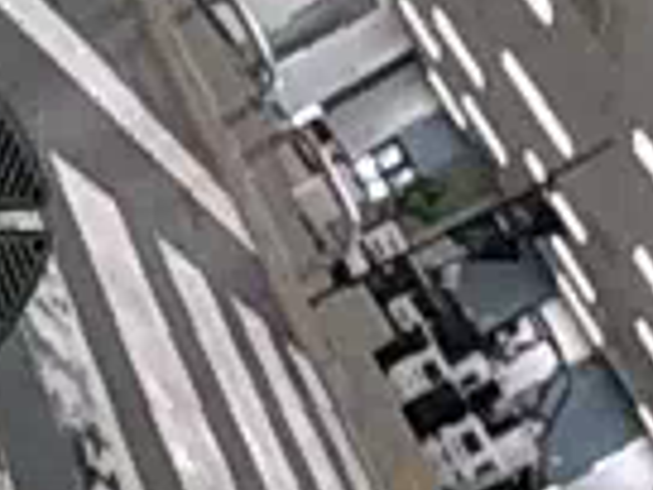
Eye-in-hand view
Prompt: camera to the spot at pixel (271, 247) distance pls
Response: About 7442 millimeters

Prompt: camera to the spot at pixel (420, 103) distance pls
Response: About 8640 millimeters

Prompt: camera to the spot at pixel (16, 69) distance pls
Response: About 4161 millimeters

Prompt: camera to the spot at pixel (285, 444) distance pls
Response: About 4995 millimeters

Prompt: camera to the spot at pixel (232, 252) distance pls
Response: About 6510 millimeters

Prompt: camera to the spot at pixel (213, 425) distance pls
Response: About 4015 millimeters

